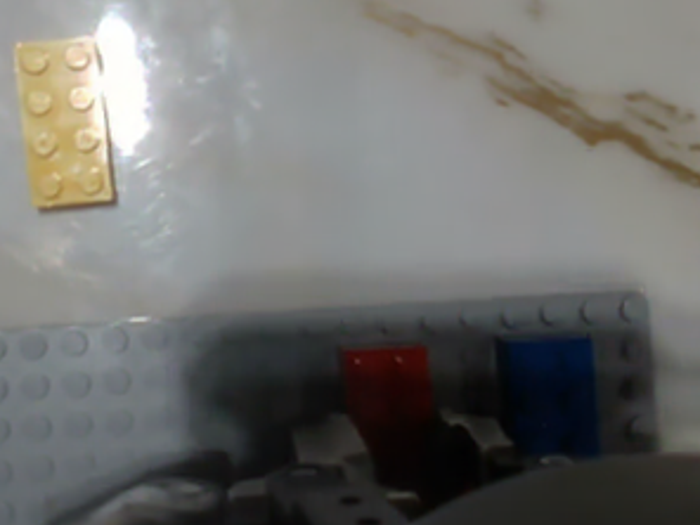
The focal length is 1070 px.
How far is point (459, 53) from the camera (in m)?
0.217
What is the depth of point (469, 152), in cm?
21.7
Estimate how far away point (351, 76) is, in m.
0.216
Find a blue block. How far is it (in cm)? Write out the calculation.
Location: (549, 393)
Opposite edges: (502, 401), (597, 393)
Size in pixels = √((597 - 502)² + (401 - 393)²) = 95 px
Real size ≈ 1.8 cm
Depth = focal length · real size / size in pixels = 1070 · 1.8 / 95 = 20.3 cm
